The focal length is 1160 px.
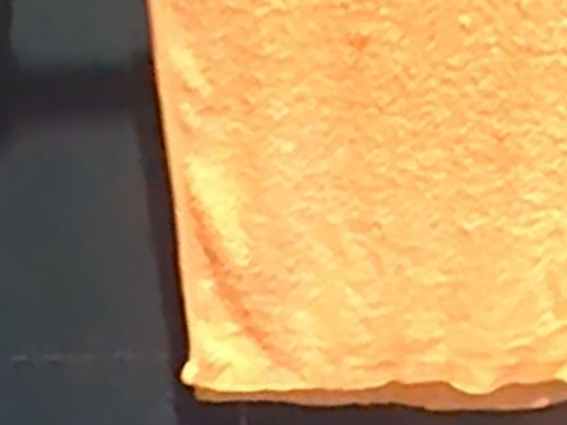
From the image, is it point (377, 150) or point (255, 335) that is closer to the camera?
point (377, 150)

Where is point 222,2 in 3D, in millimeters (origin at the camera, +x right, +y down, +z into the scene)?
(-31, -107, 592)

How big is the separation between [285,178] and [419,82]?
0.091 metres

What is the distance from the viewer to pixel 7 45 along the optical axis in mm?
713

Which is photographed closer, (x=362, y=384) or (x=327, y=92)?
(x=327, y=92)

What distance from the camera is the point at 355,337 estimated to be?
29.40 inches

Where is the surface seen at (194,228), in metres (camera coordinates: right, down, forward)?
(-0.052, 0.010, 0.686)

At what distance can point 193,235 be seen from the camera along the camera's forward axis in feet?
2.265

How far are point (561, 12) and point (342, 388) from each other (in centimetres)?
29.9

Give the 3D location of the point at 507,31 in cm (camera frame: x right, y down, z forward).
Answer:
(11.5, -9.3, 60.9)

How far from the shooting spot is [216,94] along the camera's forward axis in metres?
0.632

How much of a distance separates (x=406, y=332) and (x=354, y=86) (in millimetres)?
189

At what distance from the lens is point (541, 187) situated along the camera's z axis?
675mm

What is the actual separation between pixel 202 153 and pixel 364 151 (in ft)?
0.295

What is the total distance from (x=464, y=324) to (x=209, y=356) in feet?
0.531

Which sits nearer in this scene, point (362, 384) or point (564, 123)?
point (564, 123)

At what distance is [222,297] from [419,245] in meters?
0.125

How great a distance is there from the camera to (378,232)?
2.275ft

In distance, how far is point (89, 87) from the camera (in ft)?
2.457

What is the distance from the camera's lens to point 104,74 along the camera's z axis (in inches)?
29.10

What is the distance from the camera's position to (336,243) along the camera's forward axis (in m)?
0.699
